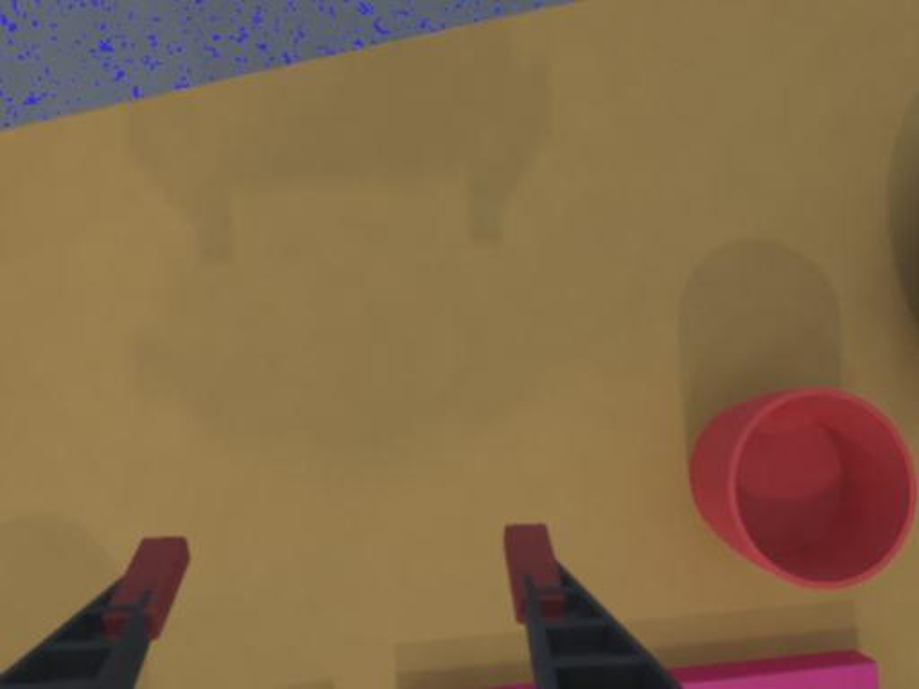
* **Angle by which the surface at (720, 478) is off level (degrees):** 90
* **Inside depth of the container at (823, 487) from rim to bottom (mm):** 25
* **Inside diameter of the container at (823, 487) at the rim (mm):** 49
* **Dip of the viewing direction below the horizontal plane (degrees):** 83
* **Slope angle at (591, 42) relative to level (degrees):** 0
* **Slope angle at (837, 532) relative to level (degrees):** 81
